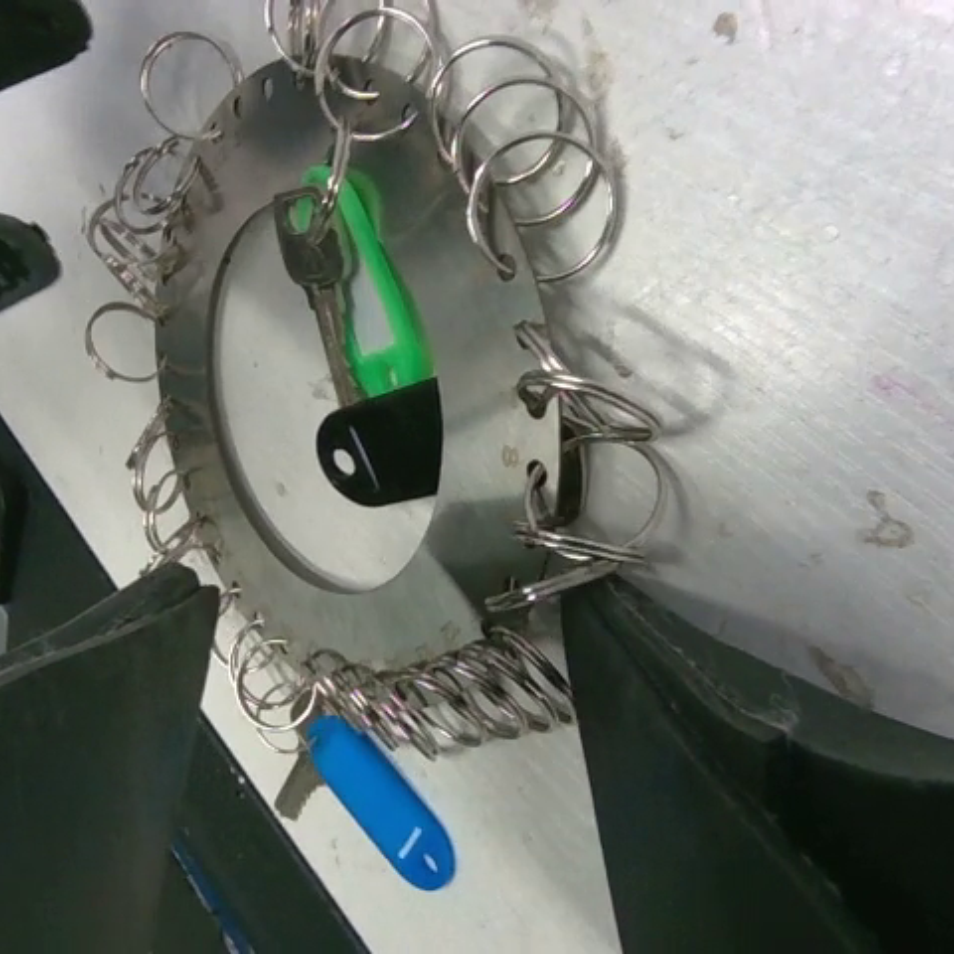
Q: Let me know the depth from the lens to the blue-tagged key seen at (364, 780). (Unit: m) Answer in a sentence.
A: In camera coordinates, the blue-tagged key seen at (364, 780) has a depth of 0.207 metres.
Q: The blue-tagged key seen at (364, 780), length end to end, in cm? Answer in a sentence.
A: Tip to tip, the blue-tagged key seen at (364, 780) measures about 5.0 centimetres.
